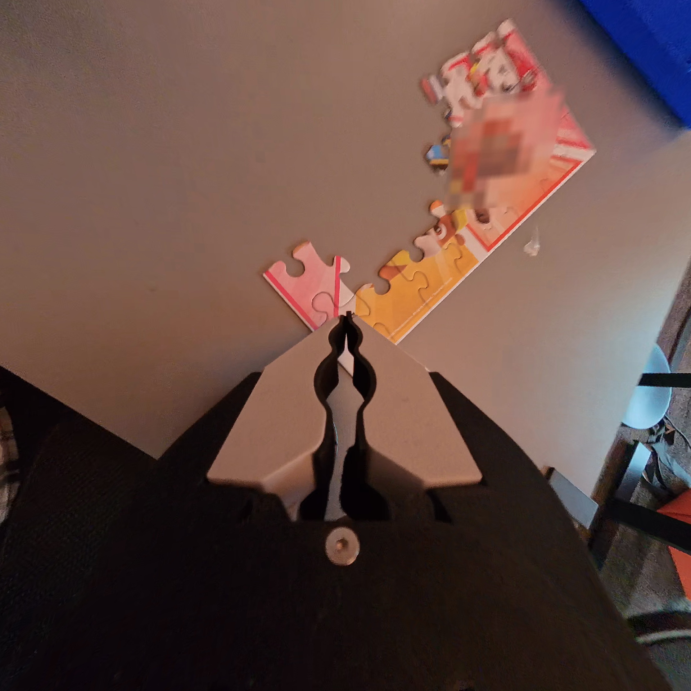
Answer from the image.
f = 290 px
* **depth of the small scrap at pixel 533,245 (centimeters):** 20.7
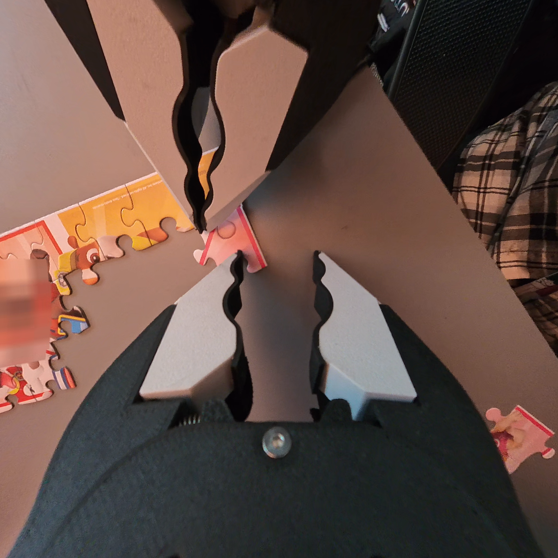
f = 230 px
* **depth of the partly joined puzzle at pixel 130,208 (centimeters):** 15.1
